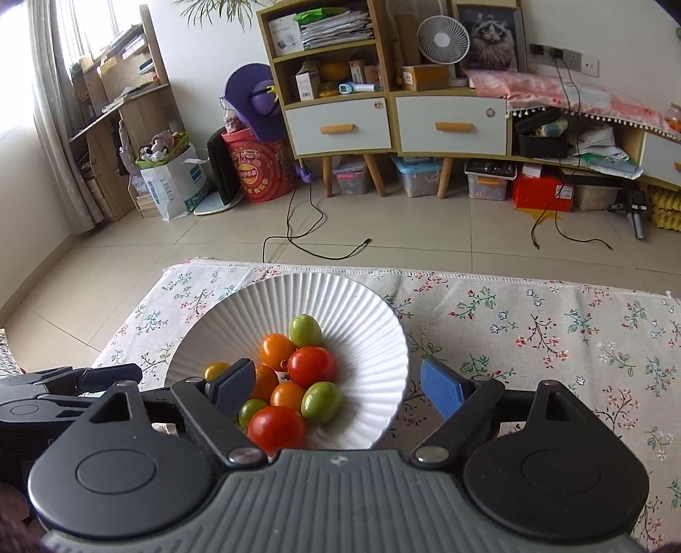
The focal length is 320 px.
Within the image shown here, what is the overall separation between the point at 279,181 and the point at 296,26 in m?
0.672

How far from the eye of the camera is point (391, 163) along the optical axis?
113.0 cm

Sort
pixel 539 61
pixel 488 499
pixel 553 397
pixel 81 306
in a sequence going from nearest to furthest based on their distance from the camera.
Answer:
1. pixel 488 499
2. pixel 553 397
3. pixel 539 61
4. pixel 81 306

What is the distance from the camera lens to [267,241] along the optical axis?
1.097 meters

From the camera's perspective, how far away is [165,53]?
43.96 inches

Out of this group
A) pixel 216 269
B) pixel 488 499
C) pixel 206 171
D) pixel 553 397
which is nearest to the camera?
pixel 488 499

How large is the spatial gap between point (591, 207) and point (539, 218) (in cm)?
26.4

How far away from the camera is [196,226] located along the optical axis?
1.333 m

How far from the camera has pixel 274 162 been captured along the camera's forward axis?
124.4cm

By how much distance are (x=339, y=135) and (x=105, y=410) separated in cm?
109.9

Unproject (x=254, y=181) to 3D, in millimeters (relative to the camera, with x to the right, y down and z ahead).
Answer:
(-358, -461, 1276)

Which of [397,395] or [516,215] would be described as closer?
[397,395]

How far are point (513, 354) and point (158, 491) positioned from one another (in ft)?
0.921

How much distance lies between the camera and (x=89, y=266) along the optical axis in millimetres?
1356

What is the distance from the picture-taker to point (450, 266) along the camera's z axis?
834 mm

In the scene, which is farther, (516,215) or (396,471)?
(516,215)

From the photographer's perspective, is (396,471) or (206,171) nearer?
(396,471)

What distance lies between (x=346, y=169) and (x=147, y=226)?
1148 mm

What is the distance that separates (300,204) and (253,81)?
1.818 feet

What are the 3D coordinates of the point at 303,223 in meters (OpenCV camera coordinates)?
(-0.125, -0.237, 1.132)

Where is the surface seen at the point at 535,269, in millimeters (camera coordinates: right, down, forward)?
(548, -54, 755)

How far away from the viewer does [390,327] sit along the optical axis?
0.246 m

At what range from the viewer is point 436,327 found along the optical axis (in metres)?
0.285
